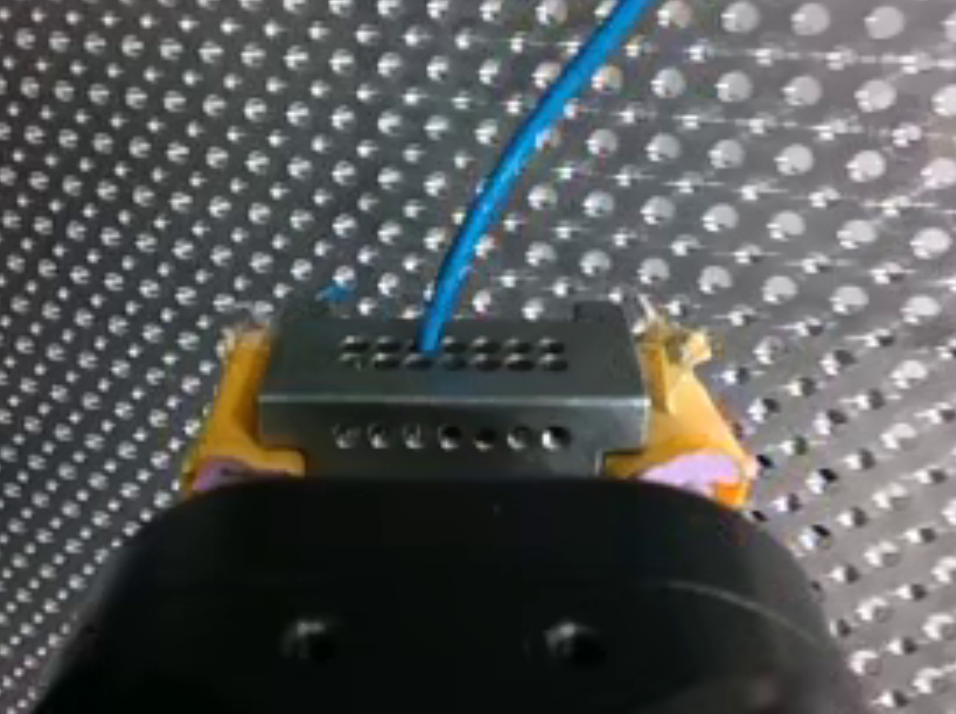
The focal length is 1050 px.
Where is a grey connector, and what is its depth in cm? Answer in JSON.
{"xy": [446, 390], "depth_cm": 11.5}
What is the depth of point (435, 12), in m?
0.359
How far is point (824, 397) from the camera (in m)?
0.330
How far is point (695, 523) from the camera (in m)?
0.085
